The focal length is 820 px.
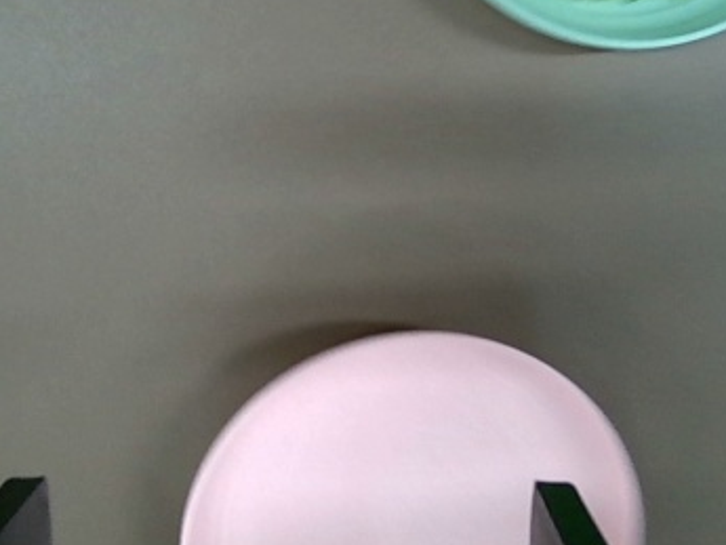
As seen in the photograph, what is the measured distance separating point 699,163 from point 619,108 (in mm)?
46

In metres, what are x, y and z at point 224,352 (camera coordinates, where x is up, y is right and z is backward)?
(-0.034, -0.061, -0.358)

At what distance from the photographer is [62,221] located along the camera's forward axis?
336 millimetres

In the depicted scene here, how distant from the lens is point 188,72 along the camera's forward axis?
1.079 ft

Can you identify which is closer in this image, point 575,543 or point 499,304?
point 575,543

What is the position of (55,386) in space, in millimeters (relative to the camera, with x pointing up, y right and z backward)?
(-49, -133, -351)

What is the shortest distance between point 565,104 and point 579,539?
25.5 centimetres

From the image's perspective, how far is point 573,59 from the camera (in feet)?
1.14

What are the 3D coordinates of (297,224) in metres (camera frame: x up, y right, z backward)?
(0.021, -0.028, -0.349)

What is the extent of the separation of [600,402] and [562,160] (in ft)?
0.38

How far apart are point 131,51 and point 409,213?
0.13m

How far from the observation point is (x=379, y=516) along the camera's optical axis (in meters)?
0.38

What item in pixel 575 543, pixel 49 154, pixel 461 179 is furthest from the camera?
pixel 461 179

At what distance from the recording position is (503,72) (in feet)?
1.13

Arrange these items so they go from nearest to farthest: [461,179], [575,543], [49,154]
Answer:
1. [575,543]
2. [49,154]
3. [461,179]

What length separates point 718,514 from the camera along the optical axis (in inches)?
15.93

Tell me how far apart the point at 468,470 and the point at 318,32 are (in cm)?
20.3

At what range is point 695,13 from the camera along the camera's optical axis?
0.34 metres

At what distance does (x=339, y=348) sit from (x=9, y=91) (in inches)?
6.90

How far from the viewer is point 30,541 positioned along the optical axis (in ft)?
0.47

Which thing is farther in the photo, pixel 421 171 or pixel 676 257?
pixel 676 257

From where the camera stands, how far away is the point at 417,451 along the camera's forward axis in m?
0.37

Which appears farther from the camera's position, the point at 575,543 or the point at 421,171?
the point at 421,171
